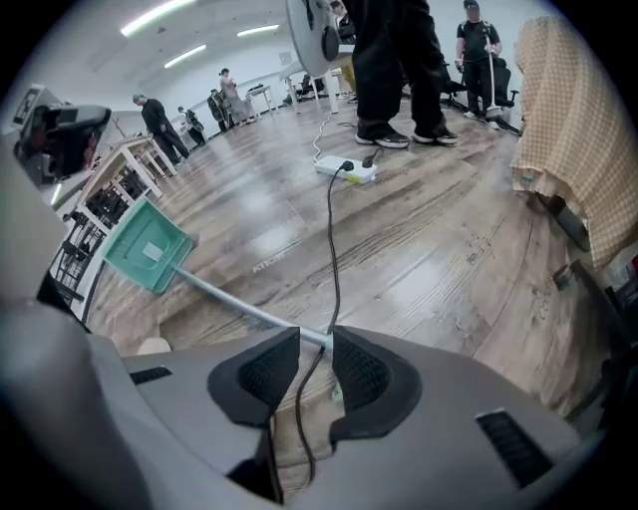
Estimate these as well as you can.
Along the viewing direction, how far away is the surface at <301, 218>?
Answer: Estimated at 40.8 cm.
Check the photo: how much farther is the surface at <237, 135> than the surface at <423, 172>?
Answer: 146.1 cm behind.
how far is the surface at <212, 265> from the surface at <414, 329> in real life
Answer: Estimated: 49.3 cm.
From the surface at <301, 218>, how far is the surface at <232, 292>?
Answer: About 25.7 cm, straight-line.
